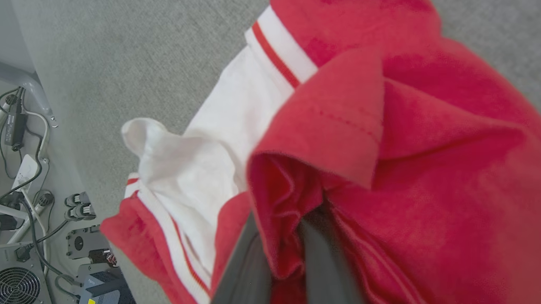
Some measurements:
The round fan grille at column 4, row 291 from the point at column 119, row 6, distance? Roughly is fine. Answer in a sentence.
The distance is about 664mm.

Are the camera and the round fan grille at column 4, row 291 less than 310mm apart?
no

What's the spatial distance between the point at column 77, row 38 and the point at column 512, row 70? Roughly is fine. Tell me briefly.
Roughly 266mm in a straight line.

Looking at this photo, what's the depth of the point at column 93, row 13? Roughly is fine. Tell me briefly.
Roughly 192mm from the viewpoint.

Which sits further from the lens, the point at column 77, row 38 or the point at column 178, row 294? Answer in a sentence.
It's the point at column 77, row 38.

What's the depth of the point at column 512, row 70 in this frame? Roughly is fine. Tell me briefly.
Depth: 84mm.

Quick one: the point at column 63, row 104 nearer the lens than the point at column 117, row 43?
no

